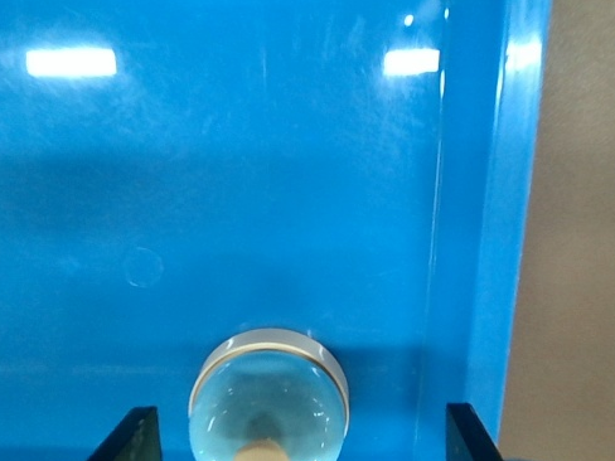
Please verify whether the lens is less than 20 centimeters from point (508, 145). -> Yes.
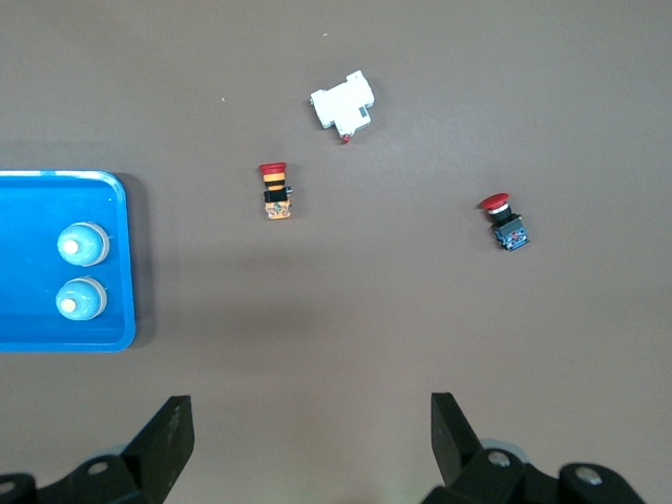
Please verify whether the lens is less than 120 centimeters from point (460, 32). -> Yes.
